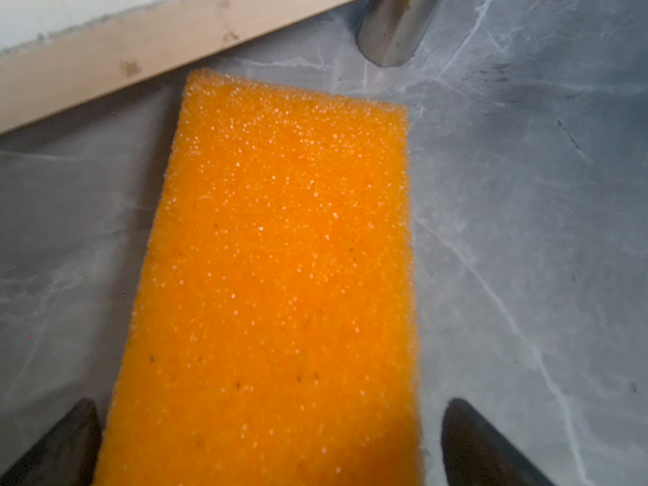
Input: Of the shelved orange sponge at (x=258, y=456) and the metal leg at (x=400, y=8), how many sit further left in the photo than the metal leg at (x=400, y=8): one or none?
Output: One.
Input: Hauling the shelved orange sponge at (x=258, y=456) over to the metal leg at (x=400, y=8), which side of the shelved orange sponge at (x=258, y=456) is the trailing side, right or left?
Output: Left.
Input: Scanning this photo from top to bottom, which do you reach first, the shelved orange sponge at (x=258, y=456) or the metal leg at (x=400, y=8)?
Output: The metal leg.
Input: If the rule is 'grab the shelved orange sponge at (x=258, y=456) unless it is farther from the camera than the metal leg at (x=400, y=8)', should the shelved orange sponge at (x=258, y=456) be grabbed?
Output: Yes.
